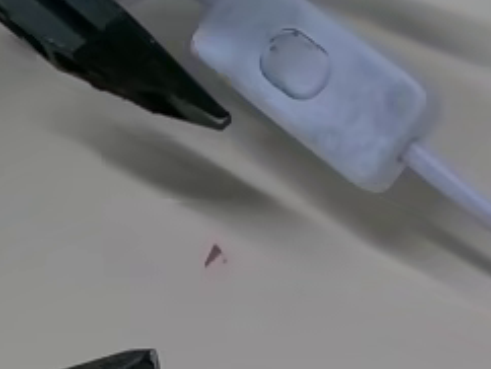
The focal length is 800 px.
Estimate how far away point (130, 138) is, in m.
0.232
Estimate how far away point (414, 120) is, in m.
0.169
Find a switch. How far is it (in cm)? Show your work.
Location: (317, 78)
Edges: (278, 86), (315, 43)
Size in pixels = √((315 − 278)² + (86 − 43)²) = 57 px
Real size ≈ 1.2 cm
Distance = focal length × real size ÷ size in pixels = 800 × 1.2 ÷ 57 = 16.8 cm
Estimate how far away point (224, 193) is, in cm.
21.6
